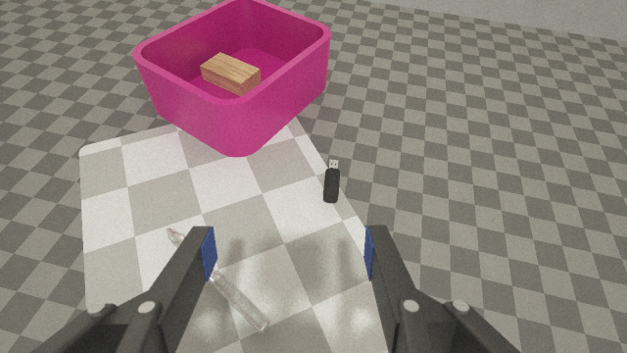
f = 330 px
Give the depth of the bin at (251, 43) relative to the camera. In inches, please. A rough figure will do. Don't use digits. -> Seventeen inches
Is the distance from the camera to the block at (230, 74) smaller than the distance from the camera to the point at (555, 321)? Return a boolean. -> False
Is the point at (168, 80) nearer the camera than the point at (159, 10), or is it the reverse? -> The point at (168, 80)
